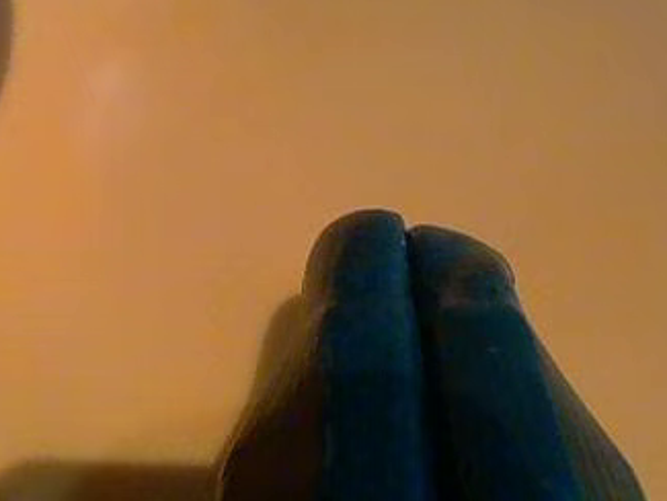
Need depth of pixel 132,368 from the camera. Give it in mm. Number only.
107

Can you tell how far pixel 230,257 is from the camera (mm)? Number only.
120

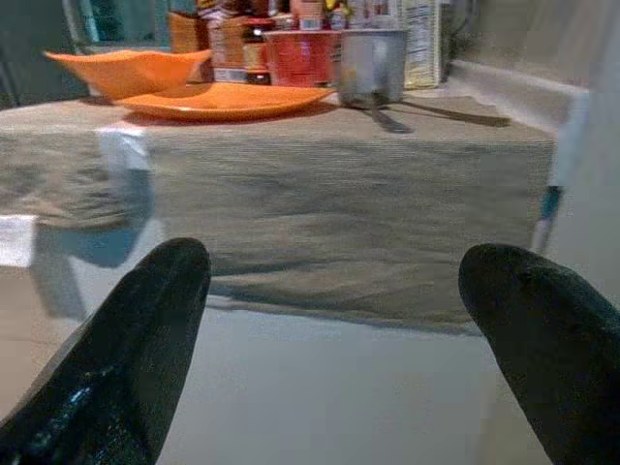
Need depth of pixel 347,317 from the camera. Give it in mm. Number only.
391

Can you tell how far pixel 327,311 is from the camera (mm)? Number only.
390

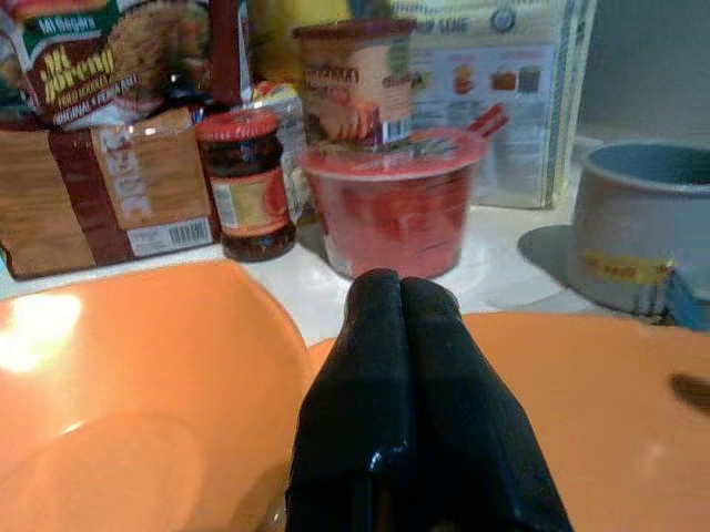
Need depth of pixel 103,27 from the camera. Give it in mm. Number only.
298

Can you tell how far pixel 475,95 is from the camera (mm)? Number only.
359

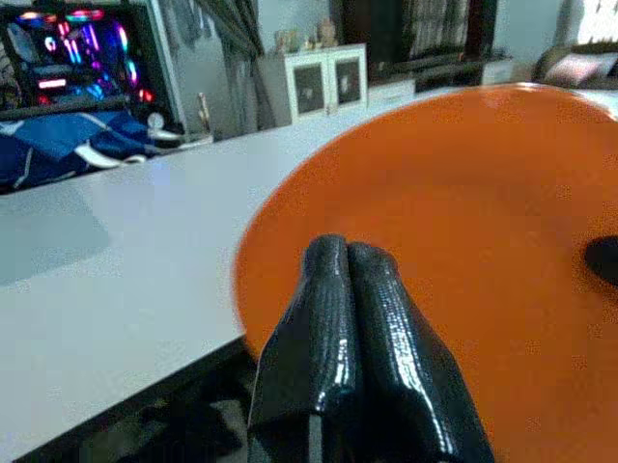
Need depth of pixel 114,243 from the camera. Give it in mm. Number only.
462

Can you tell how far pixel 76,394 is from the camera (mm)? Number only.
255

